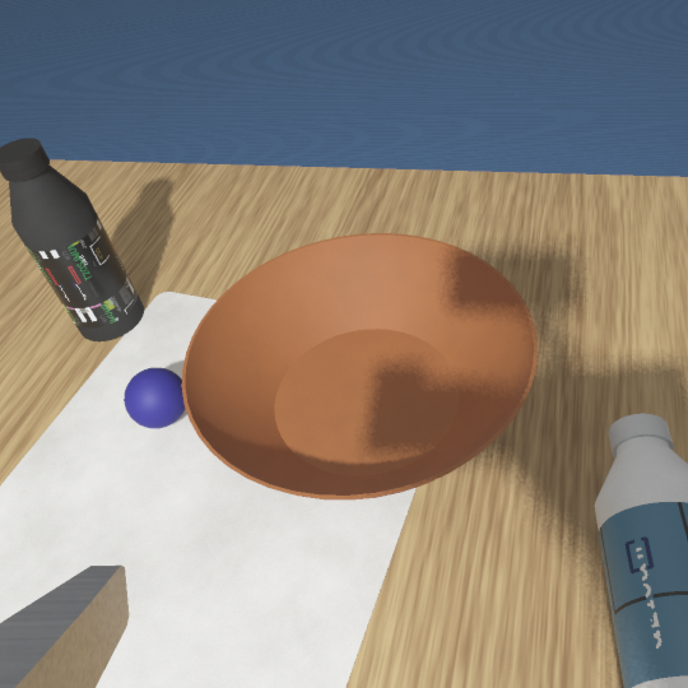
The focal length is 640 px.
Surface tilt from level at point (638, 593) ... 47 deg
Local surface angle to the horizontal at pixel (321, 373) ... 0 deg
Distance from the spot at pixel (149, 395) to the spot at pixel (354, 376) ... 13.2 centimetres
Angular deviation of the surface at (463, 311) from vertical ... 42 deg
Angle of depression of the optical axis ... 46 deg
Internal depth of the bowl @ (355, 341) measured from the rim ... 5.1 centimetres
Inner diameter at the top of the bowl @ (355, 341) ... 20.6 centimetres
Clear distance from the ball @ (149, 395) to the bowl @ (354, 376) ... 2.3 centimetres
